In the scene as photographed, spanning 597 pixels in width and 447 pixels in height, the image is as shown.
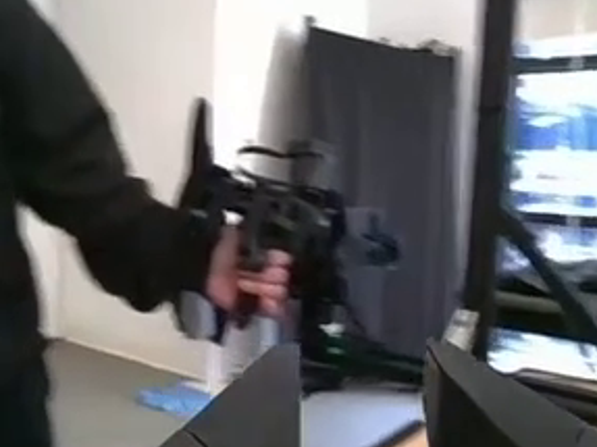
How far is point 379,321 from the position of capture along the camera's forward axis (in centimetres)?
355.2

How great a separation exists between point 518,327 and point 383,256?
249 millimetres

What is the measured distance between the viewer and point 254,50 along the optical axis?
3390mm

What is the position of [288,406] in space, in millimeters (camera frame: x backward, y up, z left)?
(-82, -22, 1)

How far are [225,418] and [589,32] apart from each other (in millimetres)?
3983

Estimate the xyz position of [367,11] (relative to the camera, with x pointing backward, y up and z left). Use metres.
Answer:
(-3.912, 1.207, -0.395)

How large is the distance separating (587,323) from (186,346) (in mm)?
3094

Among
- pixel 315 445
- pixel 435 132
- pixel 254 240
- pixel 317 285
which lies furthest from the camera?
pixel 435 132

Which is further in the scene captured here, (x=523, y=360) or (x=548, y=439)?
(x=523, y=360)

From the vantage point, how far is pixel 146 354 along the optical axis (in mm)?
3775

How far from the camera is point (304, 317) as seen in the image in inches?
38.18

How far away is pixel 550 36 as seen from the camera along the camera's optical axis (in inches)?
145.16

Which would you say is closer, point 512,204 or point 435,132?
point 512,204

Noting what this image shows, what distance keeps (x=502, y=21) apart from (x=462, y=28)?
3.060 m

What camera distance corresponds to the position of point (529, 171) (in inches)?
146.62

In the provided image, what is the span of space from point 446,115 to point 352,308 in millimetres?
2825

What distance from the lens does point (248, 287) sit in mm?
892

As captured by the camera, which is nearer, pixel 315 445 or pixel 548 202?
pixel 315 445

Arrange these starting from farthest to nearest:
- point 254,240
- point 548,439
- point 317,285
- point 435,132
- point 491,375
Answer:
point 435,132
point 317,285
point 254,240
point 491,375
point 548,439

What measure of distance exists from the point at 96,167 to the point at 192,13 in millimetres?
2645

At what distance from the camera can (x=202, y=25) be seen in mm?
3273

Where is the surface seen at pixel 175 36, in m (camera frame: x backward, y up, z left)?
(-3.353, 0.911, 0.597)

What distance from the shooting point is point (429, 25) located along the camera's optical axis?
3734mm
